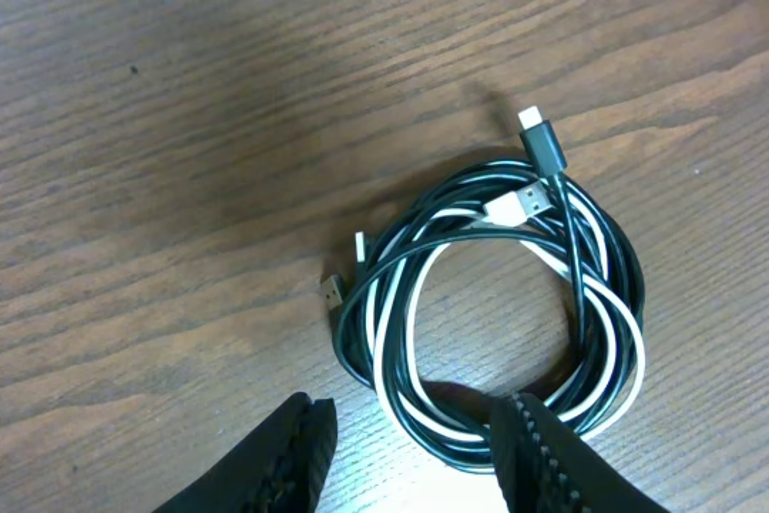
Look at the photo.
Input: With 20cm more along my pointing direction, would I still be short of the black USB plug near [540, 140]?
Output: no
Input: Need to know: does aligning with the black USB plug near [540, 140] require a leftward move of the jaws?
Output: no
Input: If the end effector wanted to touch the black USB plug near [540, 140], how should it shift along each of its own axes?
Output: 4.9cm to the right, 3.4cm up, 10.9cm forward
